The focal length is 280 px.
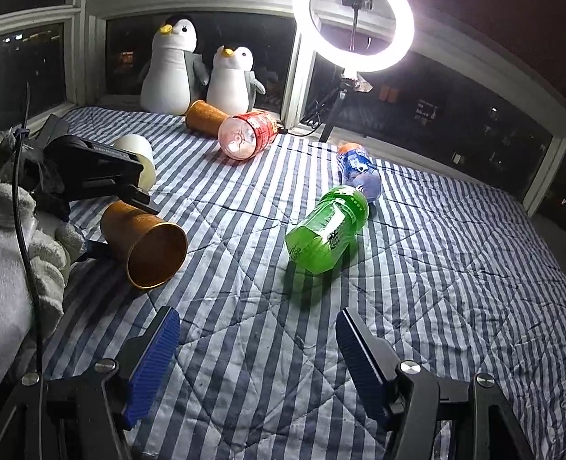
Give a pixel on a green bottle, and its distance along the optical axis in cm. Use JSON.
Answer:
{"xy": [326, 230], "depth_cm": 29.6}

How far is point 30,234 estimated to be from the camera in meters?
0.112

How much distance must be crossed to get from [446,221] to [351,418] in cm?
43.4

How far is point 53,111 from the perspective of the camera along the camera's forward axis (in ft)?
2.061

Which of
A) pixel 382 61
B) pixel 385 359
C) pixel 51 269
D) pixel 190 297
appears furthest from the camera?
pixel 382 61

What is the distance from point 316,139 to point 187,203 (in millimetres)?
412

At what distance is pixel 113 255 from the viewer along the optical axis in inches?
10.51

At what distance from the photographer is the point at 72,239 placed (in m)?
0.157

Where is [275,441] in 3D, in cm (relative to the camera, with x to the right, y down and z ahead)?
(-0.2, 16.7, 17.3)

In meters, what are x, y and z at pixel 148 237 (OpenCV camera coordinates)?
(-0.142, 0.007, 0.272)

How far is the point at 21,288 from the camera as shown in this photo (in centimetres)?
8.9

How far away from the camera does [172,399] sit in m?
0.182

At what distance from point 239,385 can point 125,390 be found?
0.540 ft

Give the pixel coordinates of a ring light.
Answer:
(355, 17)

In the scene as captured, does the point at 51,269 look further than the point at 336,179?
No

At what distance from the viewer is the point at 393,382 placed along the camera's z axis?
7.2cm

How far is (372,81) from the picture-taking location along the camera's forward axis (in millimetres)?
660

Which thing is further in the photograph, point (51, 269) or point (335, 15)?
point (335, 15)

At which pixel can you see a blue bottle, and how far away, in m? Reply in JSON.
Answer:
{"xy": [355, 164], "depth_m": 0.453}

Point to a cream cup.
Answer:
(138, 155)

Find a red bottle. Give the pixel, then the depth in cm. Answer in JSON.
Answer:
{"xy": [249, 135], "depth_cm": 47.8}

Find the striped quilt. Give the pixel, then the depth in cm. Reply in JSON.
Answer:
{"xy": [301, 354], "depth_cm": 24.0}

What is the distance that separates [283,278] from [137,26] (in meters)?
0.897
